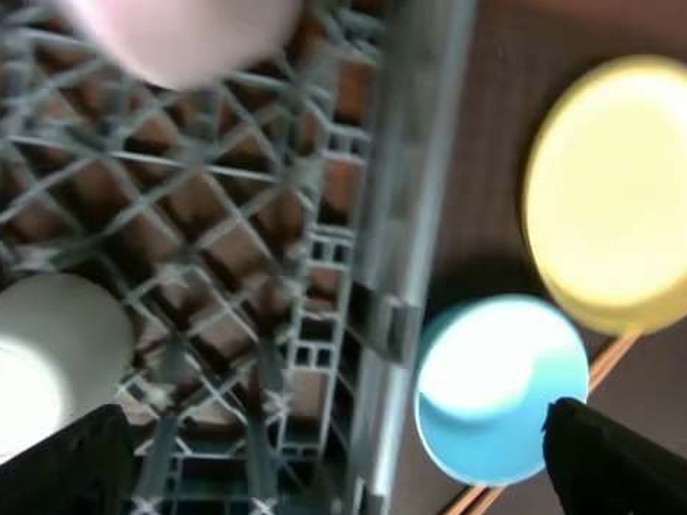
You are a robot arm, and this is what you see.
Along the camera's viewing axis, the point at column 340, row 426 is 28.9cm out.
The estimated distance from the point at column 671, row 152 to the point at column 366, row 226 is 25.2cm.
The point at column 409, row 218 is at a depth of 21.9cm.
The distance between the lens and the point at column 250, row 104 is 27.8cm.
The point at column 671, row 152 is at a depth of 35.6cm.
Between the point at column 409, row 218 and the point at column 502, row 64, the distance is 17.0cm.
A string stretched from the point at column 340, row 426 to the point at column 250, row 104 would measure 20.1cm.
